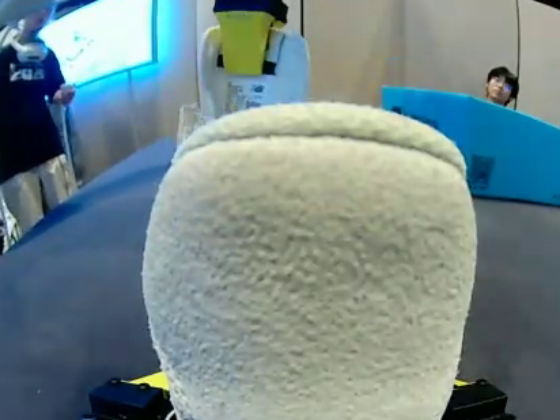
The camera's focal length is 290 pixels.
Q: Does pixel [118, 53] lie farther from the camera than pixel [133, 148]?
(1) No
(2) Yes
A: (1) No
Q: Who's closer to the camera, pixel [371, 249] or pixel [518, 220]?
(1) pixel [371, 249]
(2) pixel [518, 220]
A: (1) pixel [371, 249]
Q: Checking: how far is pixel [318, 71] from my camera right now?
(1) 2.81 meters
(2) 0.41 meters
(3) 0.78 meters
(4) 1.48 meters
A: (4) 1.48 meters
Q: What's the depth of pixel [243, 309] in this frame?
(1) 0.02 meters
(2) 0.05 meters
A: (2) 0.05 meters
